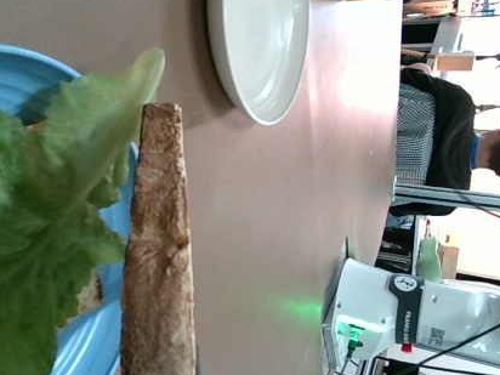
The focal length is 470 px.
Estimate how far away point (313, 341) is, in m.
0.82
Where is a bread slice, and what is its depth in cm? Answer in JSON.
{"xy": [159, 333], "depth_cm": 12.4}
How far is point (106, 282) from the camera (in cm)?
28.1
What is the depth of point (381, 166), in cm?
127.8
